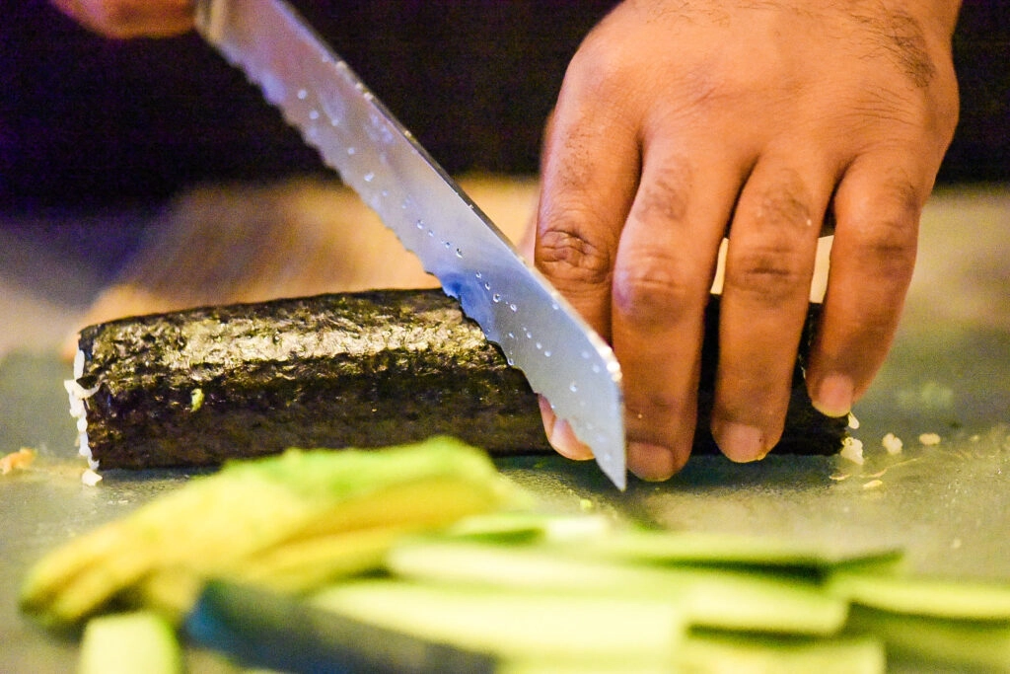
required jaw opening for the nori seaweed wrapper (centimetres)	4
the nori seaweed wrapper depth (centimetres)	29
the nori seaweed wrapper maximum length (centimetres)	18
